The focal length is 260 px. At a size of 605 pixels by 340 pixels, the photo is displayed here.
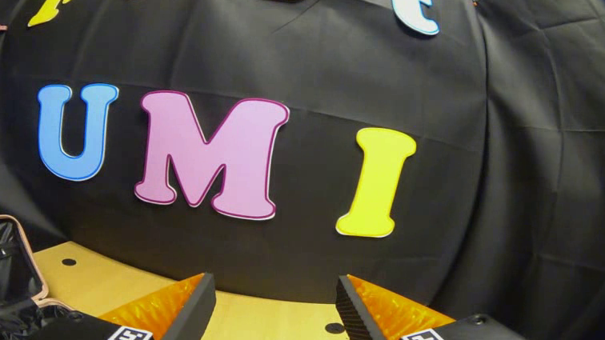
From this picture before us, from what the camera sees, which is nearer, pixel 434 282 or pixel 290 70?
pixel 290 70

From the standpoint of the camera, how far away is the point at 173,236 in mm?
588

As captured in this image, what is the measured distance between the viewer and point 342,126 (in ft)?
1.89

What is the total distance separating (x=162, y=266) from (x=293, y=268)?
1.260 ft

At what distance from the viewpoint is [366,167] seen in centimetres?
59.2

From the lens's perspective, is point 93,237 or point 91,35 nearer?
point 91,35

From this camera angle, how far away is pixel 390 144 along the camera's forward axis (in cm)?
59.1

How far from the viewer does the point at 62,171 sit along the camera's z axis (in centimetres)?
49.7

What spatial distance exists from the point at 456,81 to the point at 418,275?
0.66 meters

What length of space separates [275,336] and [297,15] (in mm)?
914

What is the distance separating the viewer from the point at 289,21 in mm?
535

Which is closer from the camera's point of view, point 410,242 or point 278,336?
point 278,336

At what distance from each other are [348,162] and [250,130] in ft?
0.78

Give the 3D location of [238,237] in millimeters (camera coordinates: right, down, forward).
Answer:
(-154, 190, 597)

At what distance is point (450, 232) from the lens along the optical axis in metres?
0.65

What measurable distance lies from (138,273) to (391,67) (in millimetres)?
1024

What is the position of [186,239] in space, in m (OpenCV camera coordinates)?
(-0.295, 0.208, 0.592)

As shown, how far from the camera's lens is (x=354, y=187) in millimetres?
597

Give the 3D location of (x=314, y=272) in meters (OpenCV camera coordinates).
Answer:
(0.038, 0.310, 0.634)

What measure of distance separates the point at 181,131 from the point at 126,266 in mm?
594

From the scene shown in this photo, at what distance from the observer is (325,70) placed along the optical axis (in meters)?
0.56
